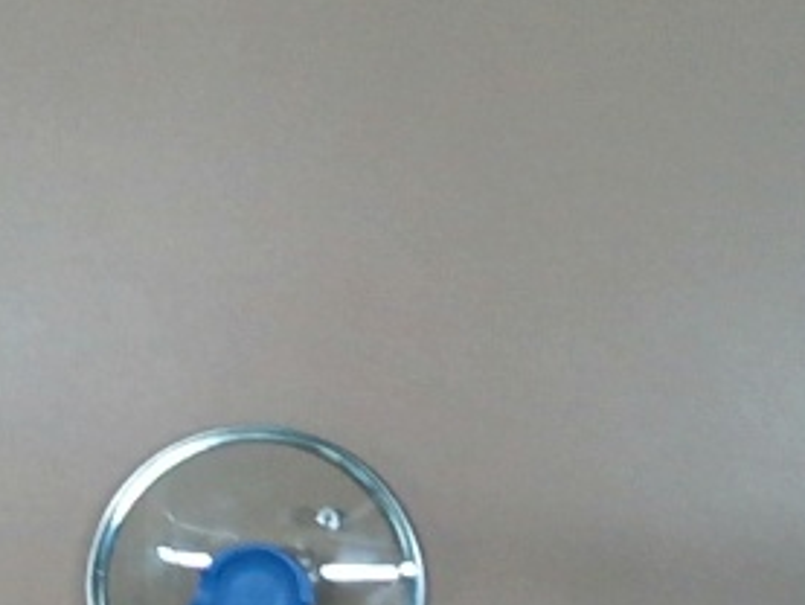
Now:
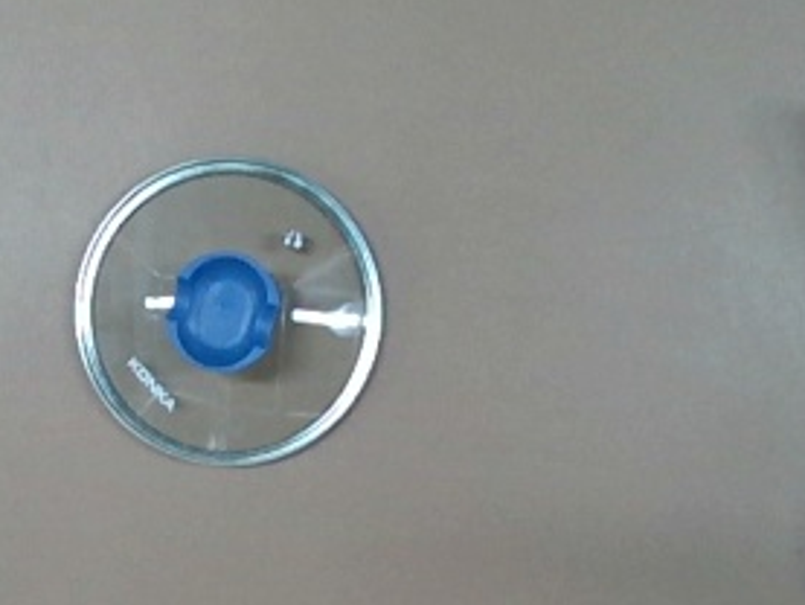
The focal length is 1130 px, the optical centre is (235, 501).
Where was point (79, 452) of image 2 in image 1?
out of view
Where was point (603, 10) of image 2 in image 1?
[665, 275]
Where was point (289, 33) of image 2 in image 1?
[326, 293]
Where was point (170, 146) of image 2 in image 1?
[195, 411]
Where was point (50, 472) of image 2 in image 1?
out of view
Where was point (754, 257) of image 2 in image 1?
out of view
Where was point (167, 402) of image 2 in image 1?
out of view
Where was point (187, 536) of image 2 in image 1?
out of view
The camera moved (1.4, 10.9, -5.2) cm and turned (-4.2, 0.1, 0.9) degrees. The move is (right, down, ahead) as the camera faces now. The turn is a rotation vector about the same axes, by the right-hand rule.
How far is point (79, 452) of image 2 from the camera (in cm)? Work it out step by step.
Same point in image 1: out of view, so can't triangulate
Depth ≈ 65.1 cm
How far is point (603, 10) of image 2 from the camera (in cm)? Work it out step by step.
Same point in image 1: (665, 275)
Lens distortion: small
Corrected for the turn = (665, 275) rotated by (4.2, -0.1, -0.9) degrees = (666, 181)
Disparity in y = 181 - 10 = 171 px
Pixels from centre = 181 - 501 = -320 px
Depth = (focal length * move down - pixels from centre * move ahead) / disparity = (1130 * 10.9 - (-320) * (-5.2)) / 171 = (12317 - 1664) / 171 = 10653 / 171 = 62.3 cm
